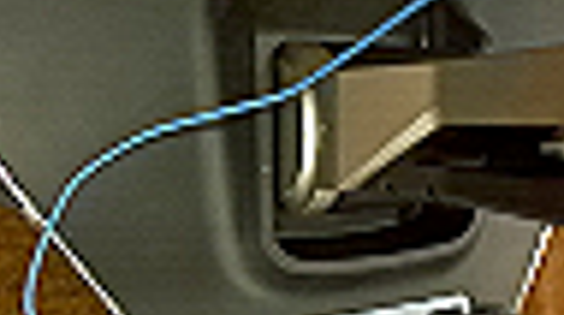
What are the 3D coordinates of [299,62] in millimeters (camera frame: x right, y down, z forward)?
(12, -61, 355)

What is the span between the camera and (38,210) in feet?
1.162

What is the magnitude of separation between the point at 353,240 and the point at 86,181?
0.720 feet

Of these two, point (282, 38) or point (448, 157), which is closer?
point (448, 157)

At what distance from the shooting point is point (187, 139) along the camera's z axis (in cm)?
38.2

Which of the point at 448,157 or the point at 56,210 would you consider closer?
the point at 448,157

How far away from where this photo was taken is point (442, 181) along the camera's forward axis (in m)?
0.267

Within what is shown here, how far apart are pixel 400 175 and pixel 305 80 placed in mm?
80

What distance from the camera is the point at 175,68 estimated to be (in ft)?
1.273

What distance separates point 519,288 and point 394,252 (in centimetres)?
17.6

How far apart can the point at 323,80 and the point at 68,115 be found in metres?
0.170

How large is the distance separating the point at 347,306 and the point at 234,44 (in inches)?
8.81

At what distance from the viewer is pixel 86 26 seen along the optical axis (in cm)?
37.5

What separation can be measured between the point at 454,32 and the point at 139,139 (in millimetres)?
291

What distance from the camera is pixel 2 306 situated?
2.100 feet

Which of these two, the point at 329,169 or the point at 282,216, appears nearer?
the point at 329,169

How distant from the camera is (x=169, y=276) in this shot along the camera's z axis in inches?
14.88

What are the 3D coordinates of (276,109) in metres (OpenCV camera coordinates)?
(-0.003, -0.031, 0.363)

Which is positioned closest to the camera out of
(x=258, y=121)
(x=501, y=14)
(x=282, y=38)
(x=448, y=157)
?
(x=448, y=157)

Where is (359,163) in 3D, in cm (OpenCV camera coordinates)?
(4.4, 0.4, 30.3)

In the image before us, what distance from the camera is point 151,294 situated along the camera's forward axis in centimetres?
37.4

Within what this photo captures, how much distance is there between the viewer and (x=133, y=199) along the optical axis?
14.63 inches

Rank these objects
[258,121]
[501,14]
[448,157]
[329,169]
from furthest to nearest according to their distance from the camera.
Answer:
[501,14]
[258,121]
[329,169]
[448,157]
